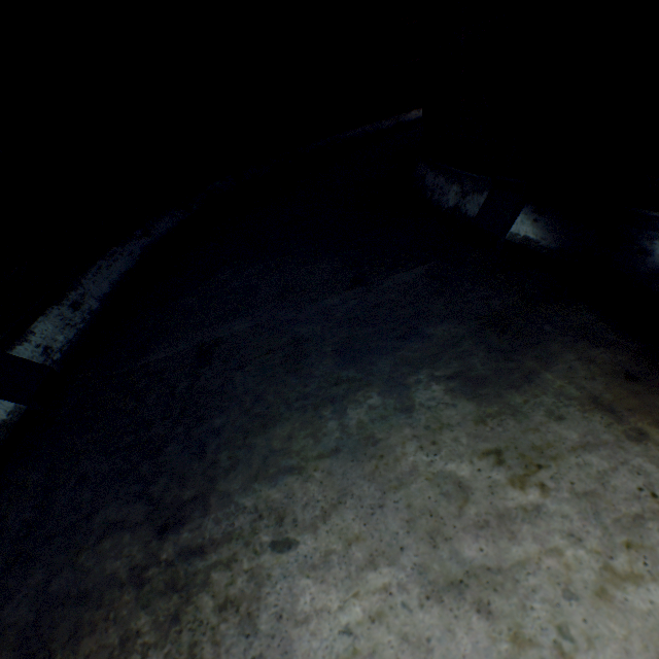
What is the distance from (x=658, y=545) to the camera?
0.42 meters

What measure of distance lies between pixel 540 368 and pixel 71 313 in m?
1.55

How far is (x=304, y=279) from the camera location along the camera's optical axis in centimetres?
125

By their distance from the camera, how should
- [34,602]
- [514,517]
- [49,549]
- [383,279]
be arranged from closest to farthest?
1. [514,517]
2. [34,602]
3. [49,549]
4. [383,279]

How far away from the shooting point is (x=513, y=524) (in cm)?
47

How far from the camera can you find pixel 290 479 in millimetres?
601

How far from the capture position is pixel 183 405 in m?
0.83

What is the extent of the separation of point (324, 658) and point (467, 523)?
25cm

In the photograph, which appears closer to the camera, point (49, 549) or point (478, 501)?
point (478, 501)

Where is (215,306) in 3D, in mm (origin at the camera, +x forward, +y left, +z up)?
(1231, 425, 87)

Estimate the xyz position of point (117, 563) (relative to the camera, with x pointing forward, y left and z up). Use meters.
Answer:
(0.55, 0.35, -0.39)

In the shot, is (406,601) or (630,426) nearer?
(406,601)

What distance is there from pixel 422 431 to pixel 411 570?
0.23m

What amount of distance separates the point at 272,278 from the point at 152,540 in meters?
0.94

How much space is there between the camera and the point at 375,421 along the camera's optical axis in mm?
662

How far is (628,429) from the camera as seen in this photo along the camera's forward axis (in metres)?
0.54

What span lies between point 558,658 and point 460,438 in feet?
0.94

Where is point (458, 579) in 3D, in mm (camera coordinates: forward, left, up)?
(434, -170, -329)

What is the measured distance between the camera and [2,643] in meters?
0.49

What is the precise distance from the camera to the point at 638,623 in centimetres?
37

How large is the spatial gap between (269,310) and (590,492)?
3.01ft

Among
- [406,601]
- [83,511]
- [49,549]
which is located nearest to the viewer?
[406,601]
